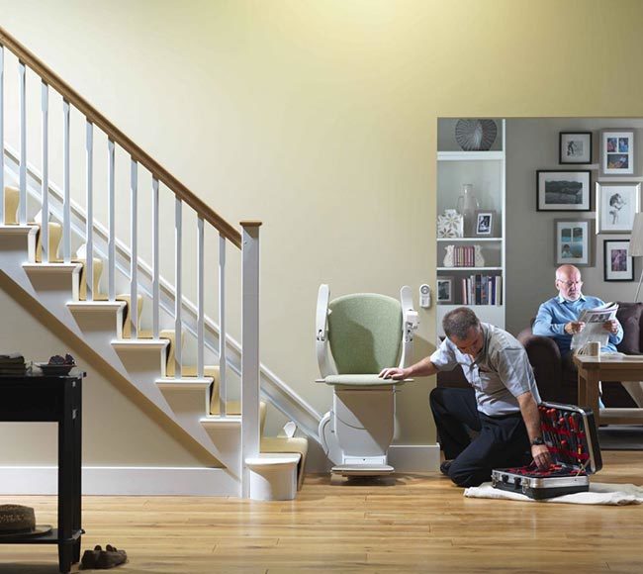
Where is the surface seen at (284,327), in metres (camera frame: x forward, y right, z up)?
(6.10, -0.22, -0.23)

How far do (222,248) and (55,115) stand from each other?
1548 mm

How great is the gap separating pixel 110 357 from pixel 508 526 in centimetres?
208

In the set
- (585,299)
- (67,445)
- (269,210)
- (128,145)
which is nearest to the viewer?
(67,445)

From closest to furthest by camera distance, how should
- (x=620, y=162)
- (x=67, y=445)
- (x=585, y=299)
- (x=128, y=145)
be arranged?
1. (x=67, y=445)
2. (x=128, y=145)
3. (x=585, y=299)
4. (x=620, y=162)

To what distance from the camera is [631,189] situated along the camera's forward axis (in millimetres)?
9375

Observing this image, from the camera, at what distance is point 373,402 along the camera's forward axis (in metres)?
5.69

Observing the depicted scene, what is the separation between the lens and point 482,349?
5340mm

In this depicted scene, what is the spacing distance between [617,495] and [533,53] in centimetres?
255

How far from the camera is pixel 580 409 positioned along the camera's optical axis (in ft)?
16.9

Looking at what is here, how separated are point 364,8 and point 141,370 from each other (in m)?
2.48

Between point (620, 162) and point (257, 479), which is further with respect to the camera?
point (620, 162)

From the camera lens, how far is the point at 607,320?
259 inches

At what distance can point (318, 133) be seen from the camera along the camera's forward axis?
6.09 m

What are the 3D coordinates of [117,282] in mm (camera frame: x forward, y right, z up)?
(6035, -1176, 26)

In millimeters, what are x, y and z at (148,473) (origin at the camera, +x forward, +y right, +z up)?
(5293, -872, -942)

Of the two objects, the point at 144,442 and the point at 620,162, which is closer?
the point at 144,442

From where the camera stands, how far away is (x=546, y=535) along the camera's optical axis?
4.36m

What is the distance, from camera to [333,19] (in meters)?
6.07

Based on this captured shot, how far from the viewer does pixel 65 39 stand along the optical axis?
606cm

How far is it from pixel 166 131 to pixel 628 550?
3476 millimetres

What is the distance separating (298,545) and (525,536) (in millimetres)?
951

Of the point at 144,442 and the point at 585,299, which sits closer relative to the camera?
the point at 144,442
